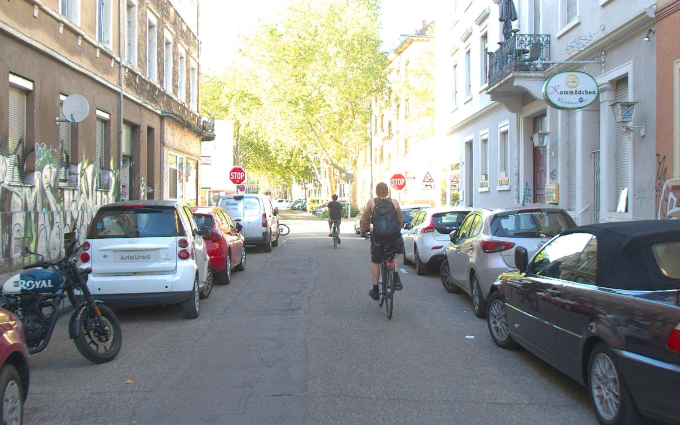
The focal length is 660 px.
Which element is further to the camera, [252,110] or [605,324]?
[252,110]

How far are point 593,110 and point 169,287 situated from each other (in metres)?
10.4

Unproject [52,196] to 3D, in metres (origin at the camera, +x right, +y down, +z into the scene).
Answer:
(-6.38, -0.34, 14.72)

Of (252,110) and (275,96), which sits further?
(252,110)

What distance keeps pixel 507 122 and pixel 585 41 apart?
6.44 metres

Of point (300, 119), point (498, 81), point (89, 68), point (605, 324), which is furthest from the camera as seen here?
point (300, 119)

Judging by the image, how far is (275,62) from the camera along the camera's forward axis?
185 ft

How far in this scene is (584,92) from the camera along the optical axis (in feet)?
44.9

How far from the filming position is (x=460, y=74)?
28.3 m

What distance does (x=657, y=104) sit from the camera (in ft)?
38.3

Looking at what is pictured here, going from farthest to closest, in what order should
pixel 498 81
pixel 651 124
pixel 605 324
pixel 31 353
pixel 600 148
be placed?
pixel 498 81 > pixel 600 148 > pixel 651 124 > pixel 605 324 > pixel 31 353

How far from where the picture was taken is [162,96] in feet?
80.4

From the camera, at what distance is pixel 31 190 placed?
537 inches

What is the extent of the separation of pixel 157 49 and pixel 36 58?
407 inches

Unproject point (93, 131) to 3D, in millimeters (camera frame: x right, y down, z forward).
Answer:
(-6443, -2016, 17296)

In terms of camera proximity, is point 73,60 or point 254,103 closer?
point 73,60

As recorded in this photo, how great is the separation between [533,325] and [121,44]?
52.1ft

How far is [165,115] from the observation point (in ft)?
80.2

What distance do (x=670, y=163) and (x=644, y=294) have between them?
7882mm

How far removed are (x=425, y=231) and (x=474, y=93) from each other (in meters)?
12.7

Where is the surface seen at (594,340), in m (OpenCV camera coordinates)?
(1.90, 0.91, 4.95)

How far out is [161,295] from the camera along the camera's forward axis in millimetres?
8661

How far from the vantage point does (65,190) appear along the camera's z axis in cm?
1542
